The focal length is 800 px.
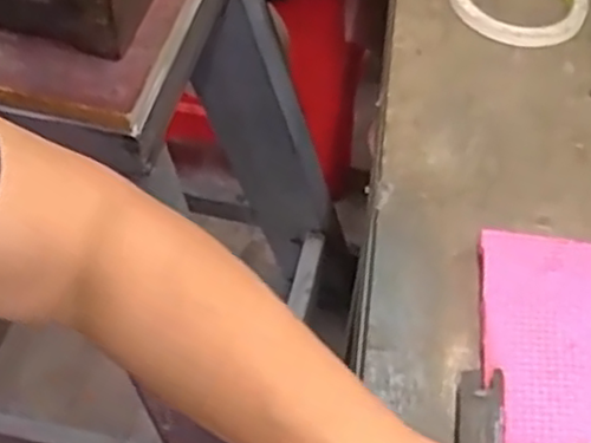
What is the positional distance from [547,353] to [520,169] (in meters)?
0.13

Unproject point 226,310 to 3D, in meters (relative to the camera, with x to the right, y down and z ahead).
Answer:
(-0.029, 0.038, 0.340)

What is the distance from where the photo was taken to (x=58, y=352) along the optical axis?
1179 millimetres

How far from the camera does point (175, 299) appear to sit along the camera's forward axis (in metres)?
0.34

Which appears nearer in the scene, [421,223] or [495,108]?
[421,223]

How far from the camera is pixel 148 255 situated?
0.35 m

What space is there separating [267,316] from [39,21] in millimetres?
316

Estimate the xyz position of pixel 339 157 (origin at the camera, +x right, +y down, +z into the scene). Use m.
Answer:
(0.074, -0.106, 1.325)

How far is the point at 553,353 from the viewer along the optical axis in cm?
38.3

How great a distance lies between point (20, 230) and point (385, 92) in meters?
0.26

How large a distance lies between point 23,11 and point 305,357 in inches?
13.67

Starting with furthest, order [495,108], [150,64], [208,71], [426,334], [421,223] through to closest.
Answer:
[208,71], [150,64], [495,108], [421,223], [426,334]

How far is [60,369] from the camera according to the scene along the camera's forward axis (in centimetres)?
116.7

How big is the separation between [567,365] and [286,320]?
0.474 feet

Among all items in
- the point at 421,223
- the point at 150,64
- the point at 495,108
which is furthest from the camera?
the point at 150,64

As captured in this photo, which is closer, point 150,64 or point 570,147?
point 570,147

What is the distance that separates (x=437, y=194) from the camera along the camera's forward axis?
0.46 metres

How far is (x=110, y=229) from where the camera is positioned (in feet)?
1.14

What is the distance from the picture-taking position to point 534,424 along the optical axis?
0.36m

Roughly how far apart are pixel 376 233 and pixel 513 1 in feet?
0.75

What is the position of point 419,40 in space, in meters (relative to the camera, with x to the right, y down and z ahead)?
(0.083, -0.121, 0.532)

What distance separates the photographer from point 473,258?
16.92 inches

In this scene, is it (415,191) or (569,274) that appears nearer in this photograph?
(569,274)
